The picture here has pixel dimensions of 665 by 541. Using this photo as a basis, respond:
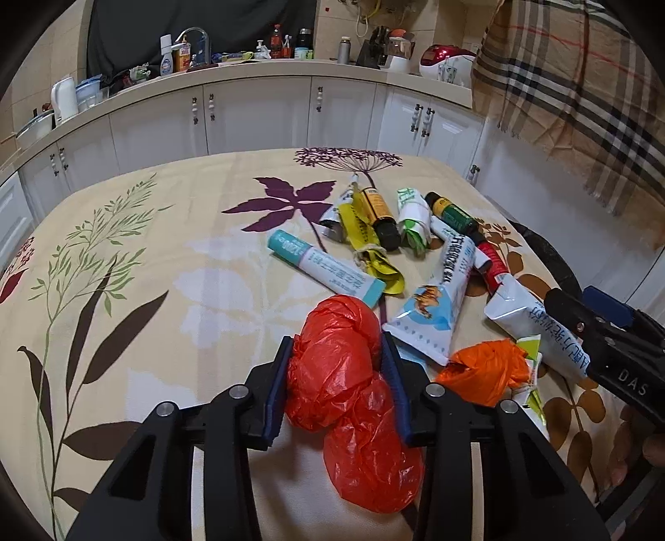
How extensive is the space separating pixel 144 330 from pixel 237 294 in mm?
73

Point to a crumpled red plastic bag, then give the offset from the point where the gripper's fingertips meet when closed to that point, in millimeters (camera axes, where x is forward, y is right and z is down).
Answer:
[345, 375], offset (-45, 4, -1)

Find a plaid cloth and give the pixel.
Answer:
[582, 92]

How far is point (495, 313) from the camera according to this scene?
155 mm

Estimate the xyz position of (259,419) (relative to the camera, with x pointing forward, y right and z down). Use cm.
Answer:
(6.6, -2.3, 4.2)

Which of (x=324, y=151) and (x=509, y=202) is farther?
(x=509, y=202)

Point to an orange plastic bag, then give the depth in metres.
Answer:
(486, 371), 0.095 metres

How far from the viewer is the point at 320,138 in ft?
3.353

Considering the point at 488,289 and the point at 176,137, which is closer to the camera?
the point at 488,289

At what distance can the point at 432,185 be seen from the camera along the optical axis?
315 mm

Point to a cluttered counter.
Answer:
[233, 58]

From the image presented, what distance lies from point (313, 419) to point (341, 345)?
0.031 meters

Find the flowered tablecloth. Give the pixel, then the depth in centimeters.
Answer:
(146, 271), 16.5 centimeters

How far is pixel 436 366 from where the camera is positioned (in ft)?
0.448

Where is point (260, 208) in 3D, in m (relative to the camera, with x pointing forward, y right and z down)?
(0.234, -0.074, -0.069)

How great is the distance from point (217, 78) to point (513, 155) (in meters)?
1.021

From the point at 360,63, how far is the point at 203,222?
1.524 metres

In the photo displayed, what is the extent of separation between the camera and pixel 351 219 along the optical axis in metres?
0.194

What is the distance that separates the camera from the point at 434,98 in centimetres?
68.7

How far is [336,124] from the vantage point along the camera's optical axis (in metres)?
0.989

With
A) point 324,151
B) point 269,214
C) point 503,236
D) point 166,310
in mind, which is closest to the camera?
point 166,310

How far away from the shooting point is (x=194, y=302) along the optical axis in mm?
153
